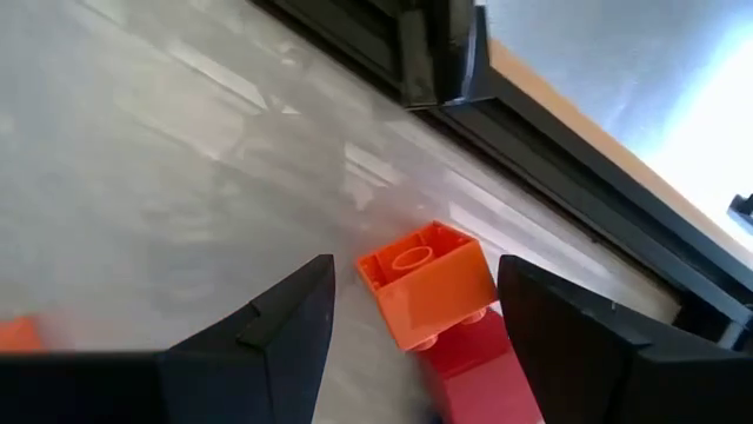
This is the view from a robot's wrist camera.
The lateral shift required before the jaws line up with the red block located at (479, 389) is 2.0 cm to the right.
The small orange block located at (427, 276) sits 0.9 cm from the gripper's fingertips.
